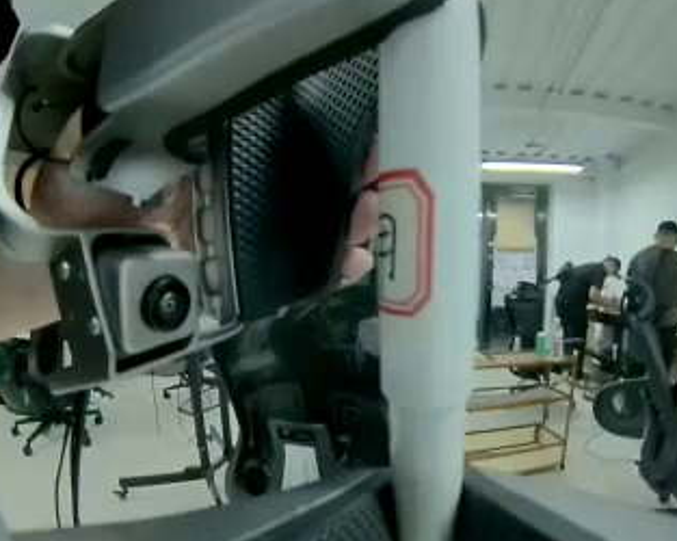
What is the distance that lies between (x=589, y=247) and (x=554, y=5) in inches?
117.81

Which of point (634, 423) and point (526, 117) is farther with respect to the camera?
point (526, 117)

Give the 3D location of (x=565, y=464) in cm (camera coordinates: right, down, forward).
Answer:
(127.7, 114.9, 139.9)

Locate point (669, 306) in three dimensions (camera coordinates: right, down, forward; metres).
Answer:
(2.198, 0.205, 1.469)

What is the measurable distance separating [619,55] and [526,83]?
858 millimetres

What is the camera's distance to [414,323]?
7.4cm

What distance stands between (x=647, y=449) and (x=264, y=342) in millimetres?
1369

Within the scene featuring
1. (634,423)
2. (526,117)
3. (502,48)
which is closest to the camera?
(634,423)

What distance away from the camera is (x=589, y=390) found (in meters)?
2.47

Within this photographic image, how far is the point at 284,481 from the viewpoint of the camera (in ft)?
1.96

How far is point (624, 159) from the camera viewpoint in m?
2.93

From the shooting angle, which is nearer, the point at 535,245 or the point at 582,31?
the point at 582,31

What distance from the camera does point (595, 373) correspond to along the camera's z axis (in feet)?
8.99

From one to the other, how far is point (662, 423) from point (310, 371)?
47.83 inches

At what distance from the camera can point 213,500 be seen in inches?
54.15

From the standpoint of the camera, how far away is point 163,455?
1803 mm

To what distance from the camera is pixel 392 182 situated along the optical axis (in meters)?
0.08

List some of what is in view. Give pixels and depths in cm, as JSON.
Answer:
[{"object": "white handle", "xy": [431, 247], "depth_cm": 7.4}]
